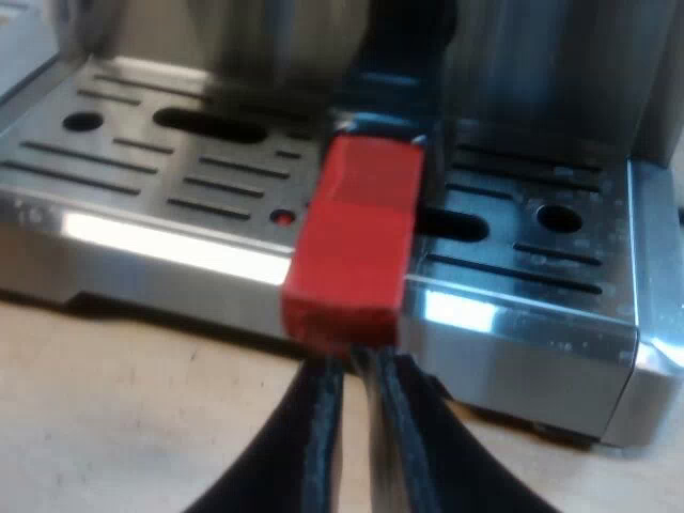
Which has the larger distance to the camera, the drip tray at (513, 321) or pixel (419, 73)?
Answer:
The drip tray at (513, 321), I'd say.
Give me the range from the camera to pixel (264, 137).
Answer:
Approximately 0.317 m.
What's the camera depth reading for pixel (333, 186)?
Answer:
It's roughly 0.133 m from the lens.
